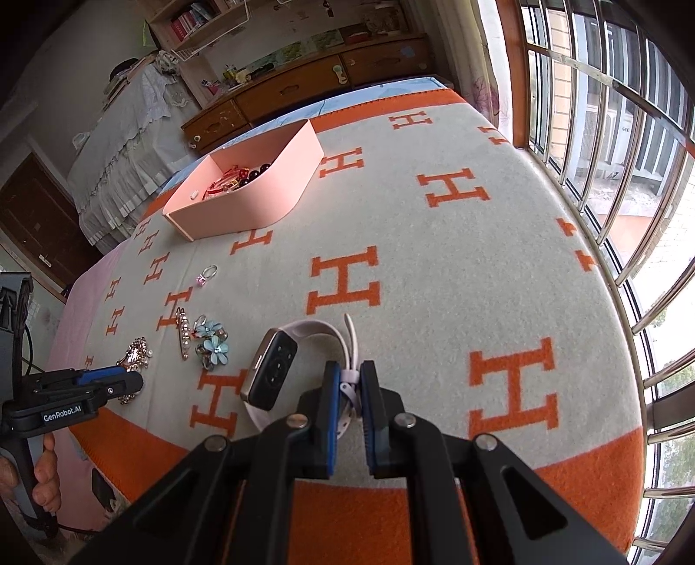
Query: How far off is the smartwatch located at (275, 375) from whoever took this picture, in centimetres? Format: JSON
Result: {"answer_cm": 13.2}
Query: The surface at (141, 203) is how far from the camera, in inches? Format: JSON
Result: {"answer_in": 45.8}
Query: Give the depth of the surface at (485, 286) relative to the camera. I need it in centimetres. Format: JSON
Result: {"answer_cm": 13.1}
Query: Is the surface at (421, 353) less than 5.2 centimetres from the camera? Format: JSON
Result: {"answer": false}
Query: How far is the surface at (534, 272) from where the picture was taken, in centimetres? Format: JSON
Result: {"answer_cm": 12.4}
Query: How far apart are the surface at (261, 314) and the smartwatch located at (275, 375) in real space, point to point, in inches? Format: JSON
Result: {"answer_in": 2.1}
